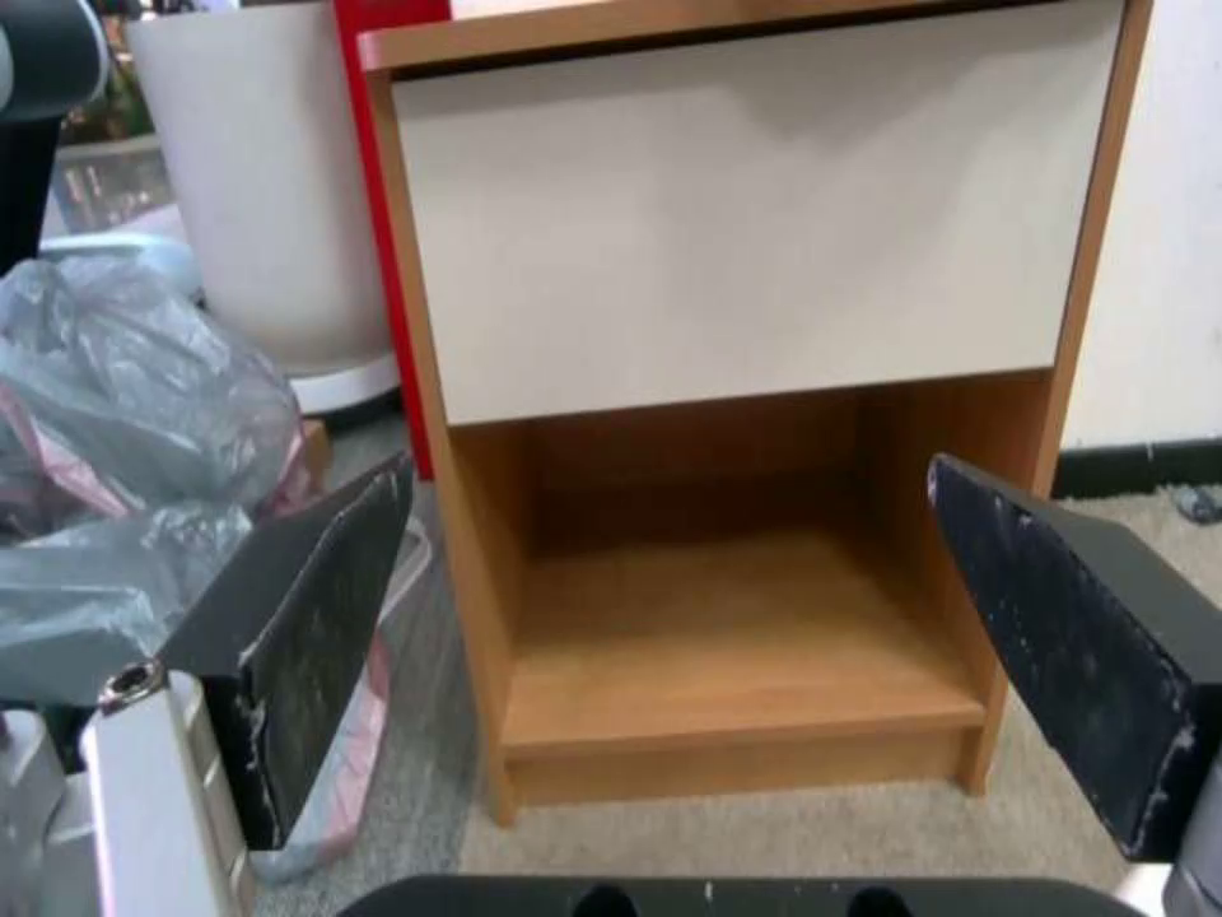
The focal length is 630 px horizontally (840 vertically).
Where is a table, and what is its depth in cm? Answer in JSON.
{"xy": [750, 231], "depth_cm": 32.6}
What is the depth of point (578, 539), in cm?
65.5
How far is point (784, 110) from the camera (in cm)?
30.5
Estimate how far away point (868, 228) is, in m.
0.325
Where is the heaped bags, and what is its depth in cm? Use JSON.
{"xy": [126, 419], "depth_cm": 60.7}
